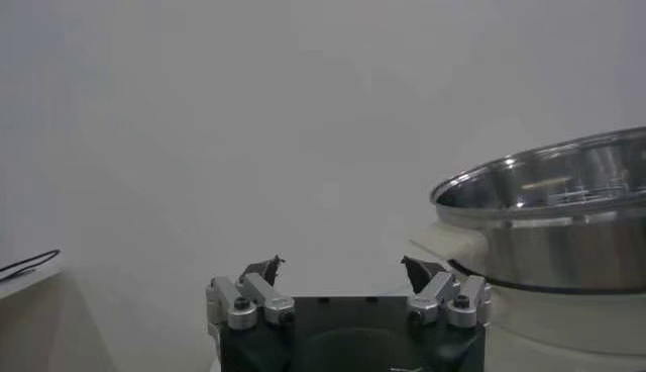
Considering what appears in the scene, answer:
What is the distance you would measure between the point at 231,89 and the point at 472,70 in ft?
1.535

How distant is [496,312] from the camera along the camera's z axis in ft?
1.054

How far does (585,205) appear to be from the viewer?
0.244 m

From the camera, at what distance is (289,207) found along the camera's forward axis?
654mm

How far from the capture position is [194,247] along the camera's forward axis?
2.135ft

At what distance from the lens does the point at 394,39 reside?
632 mm

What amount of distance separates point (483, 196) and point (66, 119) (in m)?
0.726

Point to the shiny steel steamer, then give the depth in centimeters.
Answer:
(565, 233), 25.7 centimeters

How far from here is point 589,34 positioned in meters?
0.655

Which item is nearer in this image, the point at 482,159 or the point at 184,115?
the point at 184,115

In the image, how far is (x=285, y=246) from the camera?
664 millimetres

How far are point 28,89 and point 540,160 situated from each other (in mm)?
862

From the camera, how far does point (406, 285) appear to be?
69.4cm

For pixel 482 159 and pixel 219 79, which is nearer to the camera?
pixel 219 79

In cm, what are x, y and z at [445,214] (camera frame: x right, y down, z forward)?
(13.0, 2.5, 35.2)

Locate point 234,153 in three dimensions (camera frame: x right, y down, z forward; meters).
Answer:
(-0.168, -0.073, 0.633)

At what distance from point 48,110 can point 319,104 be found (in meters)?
0.495
